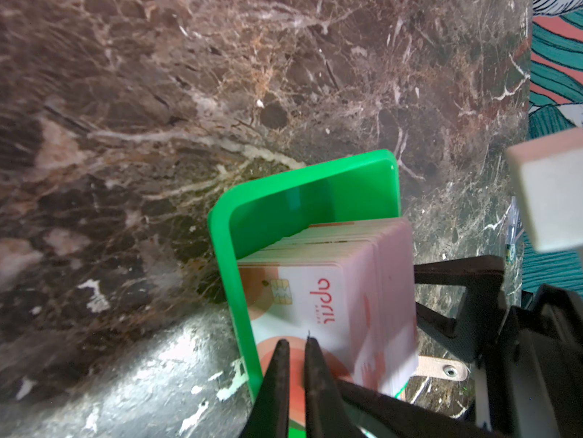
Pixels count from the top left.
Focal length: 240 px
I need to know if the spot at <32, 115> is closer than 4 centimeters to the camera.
no
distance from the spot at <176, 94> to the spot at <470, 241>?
about 33.2 centimeters
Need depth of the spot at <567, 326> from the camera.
about 9.9 centimeters
